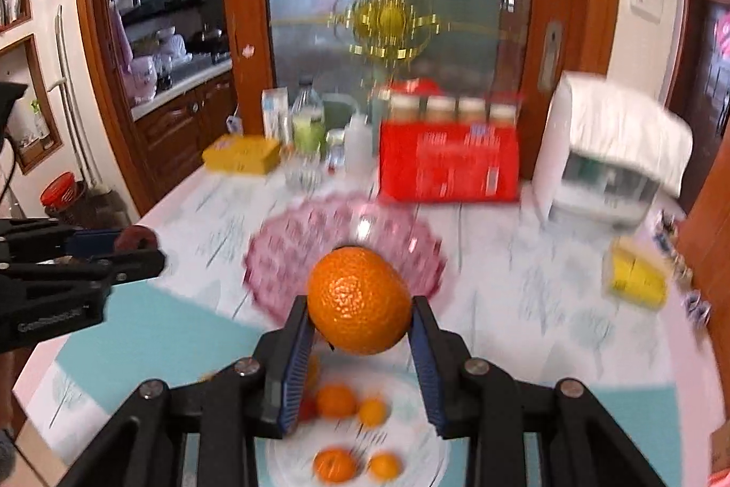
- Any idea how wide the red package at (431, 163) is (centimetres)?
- 14.8 cm.
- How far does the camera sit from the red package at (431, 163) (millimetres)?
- 584 mm.
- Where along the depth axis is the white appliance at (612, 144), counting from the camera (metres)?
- 0.405 m.
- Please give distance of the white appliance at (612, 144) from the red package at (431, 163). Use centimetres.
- 33.4 cm.
